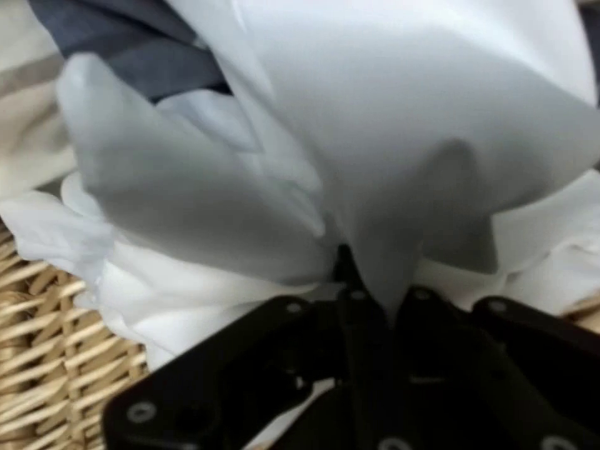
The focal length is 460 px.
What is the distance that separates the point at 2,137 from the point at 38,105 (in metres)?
0.021

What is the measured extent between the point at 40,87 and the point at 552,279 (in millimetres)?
196

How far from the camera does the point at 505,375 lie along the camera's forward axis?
0.090 metres

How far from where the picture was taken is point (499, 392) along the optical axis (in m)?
0.085

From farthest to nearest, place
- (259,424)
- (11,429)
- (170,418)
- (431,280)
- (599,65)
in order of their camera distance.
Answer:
(599,65) > (11,429) > (431,280) > (259,424) > (170,418)

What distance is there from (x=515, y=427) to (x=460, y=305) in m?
0.078

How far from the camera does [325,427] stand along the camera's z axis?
8.4cm

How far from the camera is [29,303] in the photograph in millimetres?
264

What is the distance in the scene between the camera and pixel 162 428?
0.082m

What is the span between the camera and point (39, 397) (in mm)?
243

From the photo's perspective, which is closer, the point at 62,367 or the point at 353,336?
the point at 353,336

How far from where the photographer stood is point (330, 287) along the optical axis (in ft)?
0.478

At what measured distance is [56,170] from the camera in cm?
20.8

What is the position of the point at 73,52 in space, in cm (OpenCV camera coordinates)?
(-8.2, -6.2, 16.1)

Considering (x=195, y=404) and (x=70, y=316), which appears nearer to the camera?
(x=195, y=404)

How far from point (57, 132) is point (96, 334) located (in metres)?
0.118

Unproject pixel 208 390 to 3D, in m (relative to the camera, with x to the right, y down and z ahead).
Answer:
(-0.018, 0.033, 0.090)

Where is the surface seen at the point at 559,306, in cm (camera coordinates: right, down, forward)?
(9.1, 2.9, 16.6)

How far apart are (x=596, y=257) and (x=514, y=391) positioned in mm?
97

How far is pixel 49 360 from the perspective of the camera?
25.0 cm

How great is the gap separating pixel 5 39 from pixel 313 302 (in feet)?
0.447

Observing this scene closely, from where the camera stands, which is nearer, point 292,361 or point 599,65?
point 292,361

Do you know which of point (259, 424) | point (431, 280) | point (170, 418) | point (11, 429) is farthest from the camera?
point (11, 429)
